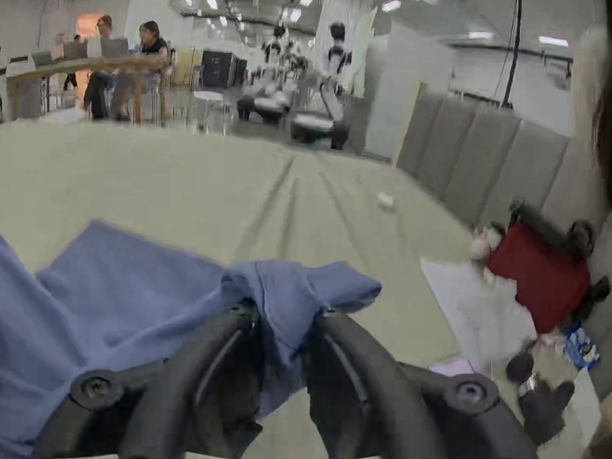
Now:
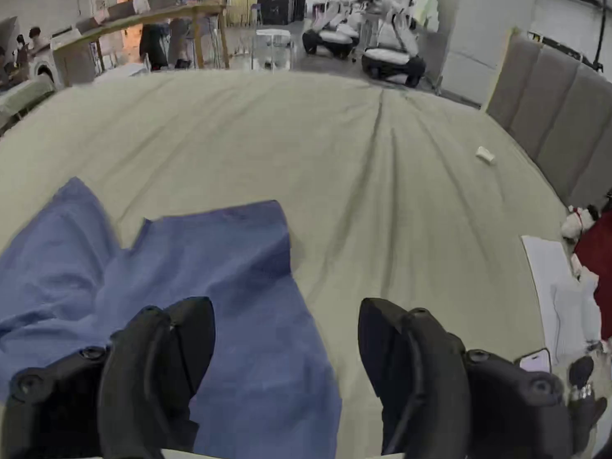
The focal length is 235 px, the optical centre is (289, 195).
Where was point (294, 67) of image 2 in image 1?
[227, 132]
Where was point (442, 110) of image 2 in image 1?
[350, 166]
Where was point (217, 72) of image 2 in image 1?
[152, 129]
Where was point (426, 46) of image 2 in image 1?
[352, 112]
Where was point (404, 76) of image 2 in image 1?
[329, 141]
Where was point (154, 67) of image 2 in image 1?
[95, 117]
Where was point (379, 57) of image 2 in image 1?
[305, 123]
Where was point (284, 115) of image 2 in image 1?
[199, 171]
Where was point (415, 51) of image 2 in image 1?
[339, 117]
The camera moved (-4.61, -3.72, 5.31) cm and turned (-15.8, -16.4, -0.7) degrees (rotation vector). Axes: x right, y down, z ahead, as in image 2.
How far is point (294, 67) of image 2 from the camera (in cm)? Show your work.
Same point in image 1: (227, 132)
Lens distortion: too large to triangulate
Estimated depth ≈ 241.8 cm
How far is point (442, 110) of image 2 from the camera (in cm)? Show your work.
Same point in image 1: (350, 166)
Lens distortion: too large to triangulate
Estimated depth ≈ 58.0 cm
